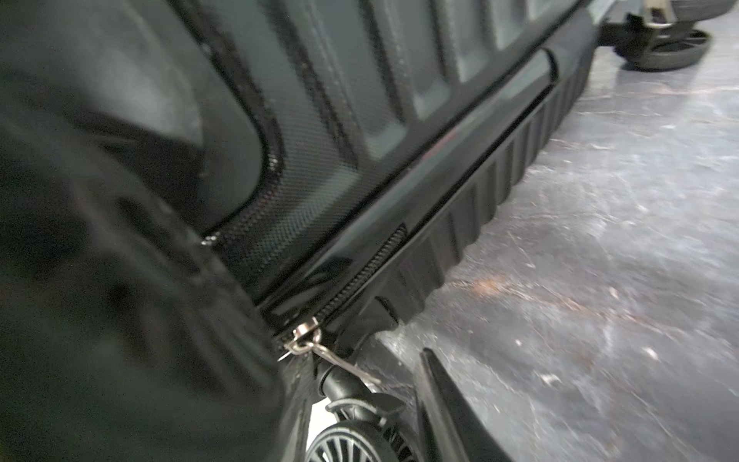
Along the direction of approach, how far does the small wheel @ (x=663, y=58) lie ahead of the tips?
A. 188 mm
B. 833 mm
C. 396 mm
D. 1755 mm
A. 188 mm
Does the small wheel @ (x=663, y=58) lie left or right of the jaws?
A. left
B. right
B. right
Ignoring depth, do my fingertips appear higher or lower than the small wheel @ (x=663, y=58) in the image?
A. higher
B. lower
B. lower
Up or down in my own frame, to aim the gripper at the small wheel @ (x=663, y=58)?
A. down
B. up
B. up
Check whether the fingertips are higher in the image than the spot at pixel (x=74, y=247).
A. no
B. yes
A. no
